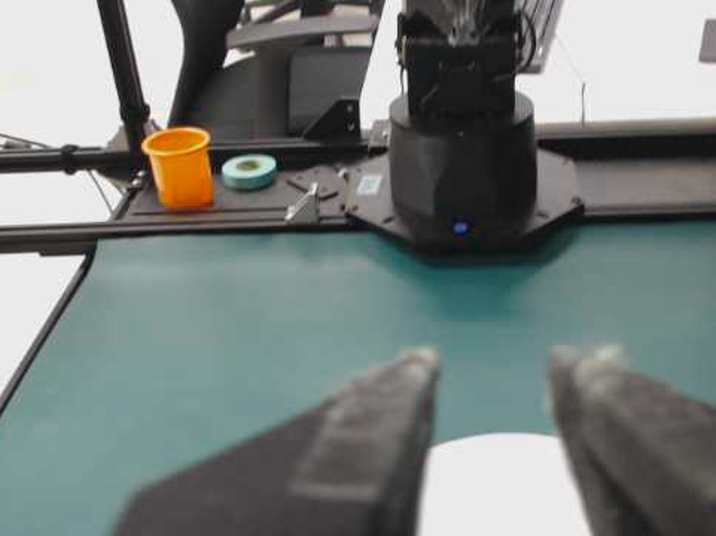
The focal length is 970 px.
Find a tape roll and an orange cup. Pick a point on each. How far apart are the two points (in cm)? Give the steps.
Tape roll: pixel (249, 170), depth: about 88.6 cm
Orange cup: pixel (180, 166), depth: about 81.2 cm
Gap in the image plane: about 4.4 cm
Depth gap = 88.6 - 81.2 = 7.4 cm
Total distance = sqrt(gap in the image plane^2 + depth gap^2) = sqrt(4.4^2 + 7.4^2) = 8.6 cm
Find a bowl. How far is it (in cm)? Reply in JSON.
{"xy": [484, 530], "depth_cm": 48.7}
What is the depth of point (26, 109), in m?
2.601
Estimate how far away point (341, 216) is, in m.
0.808
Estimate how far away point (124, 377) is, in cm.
63.6
